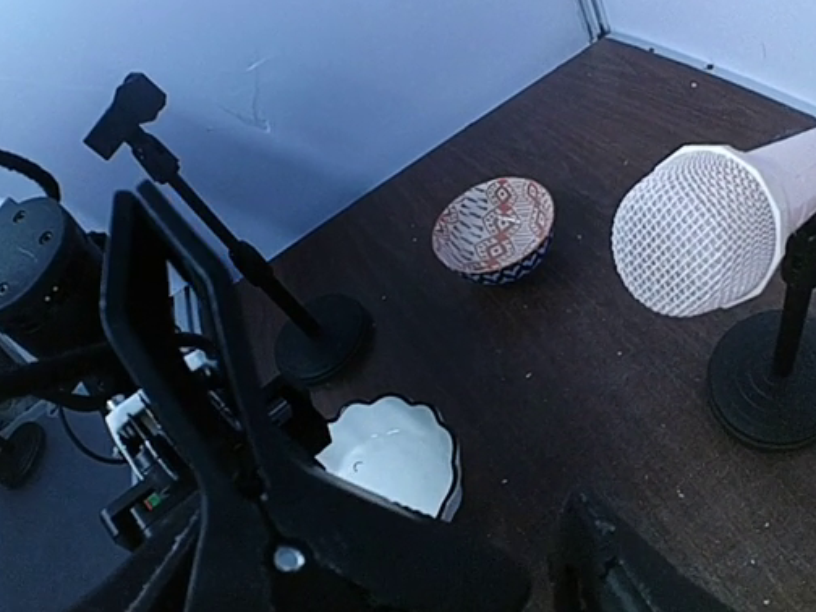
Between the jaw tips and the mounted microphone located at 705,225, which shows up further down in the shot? the jaw tips
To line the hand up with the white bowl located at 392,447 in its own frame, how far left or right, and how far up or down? right: 0.2 inches, then down: 9.6 inches
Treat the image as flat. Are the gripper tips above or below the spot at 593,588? above
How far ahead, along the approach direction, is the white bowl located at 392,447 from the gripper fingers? 9.8 inches
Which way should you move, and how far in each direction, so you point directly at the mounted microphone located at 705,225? right: 3.2 inches, then up: 1.4 inches
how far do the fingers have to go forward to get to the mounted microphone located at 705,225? 2.1 inches
